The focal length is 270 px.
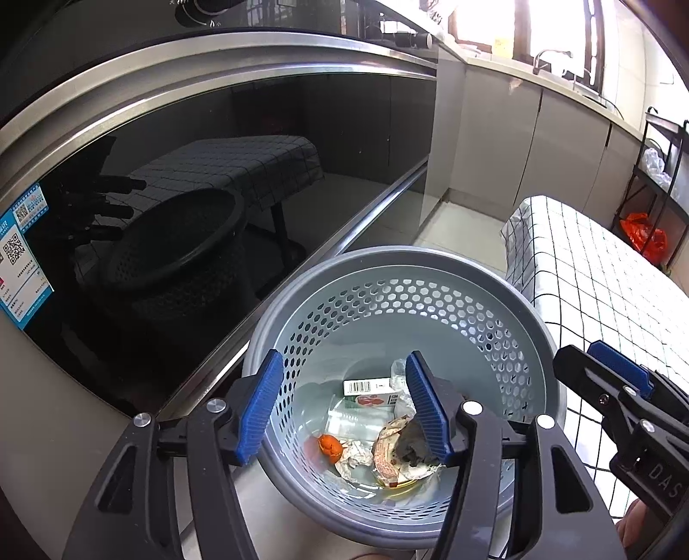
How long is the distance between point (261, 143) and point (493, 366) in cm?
34.1

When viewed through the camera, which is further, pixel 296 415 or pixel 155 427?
pixel 296 415

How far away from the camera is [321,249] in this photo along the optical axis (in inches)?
15.69

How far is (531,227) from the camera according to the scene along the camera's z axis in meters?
0.37

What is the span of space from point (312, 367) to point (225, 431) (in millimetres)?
230

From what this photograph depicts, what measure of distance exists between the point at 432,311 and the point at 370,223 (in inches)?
10.83

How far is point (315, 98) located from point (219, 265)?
21.5 cm

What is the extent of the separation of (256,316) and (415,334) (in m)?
0.20

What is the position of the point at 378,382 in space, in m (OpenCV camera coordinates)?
(0.051, 0.143, 0.380)

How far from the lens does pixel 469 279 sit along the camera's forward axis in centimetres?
25.5

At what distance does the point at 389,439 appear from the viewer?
0.32 metres

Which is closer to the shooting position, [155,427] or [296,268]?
[155,427]

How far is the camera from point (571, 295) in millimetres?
247

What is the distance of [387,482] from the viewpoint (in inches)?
11.41

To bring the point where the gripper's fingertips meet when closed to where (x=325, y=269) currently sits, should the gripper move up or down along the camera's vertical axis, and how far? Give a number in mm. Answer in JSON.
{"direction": "up", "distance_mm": 52}

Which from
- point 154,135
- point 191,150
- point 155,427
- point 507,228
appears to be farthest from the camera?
point 507,228

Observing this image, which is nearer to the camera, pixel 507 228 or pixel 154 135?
pixel 154 135

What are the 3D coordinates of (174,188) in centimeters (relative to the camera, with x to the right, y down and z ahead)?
(-13.5, -7.9, 16.5)

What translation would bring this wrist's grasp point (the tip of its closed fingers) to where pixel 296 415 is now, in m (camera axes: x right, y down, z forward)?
(-0.049, 0.095, 0.114)

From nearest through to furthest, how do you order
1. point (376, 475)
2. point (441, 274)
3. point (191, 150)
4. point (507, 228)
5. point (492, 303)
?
1. point (191, 150)
2. point (492, 303)
3. point (441, 274)
4. point (376, 475)
5. point (507, 228)

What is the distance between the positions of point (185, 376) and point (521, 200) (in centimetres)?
139.2

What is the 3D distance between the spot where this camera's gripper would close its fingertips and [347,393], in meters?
0.27

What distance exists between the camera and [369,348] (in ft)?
1.16

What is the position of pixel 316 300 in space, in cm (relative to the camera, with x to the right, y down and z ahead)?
(-2.8, 1.2, 25.4)

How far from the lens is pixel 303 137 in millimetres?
262

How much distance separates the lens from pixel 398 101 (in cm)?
40.9

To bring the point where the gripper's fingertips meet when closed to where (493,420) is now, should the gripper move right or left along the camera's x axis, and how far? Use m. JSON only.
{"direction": "right", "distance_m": 0.045}
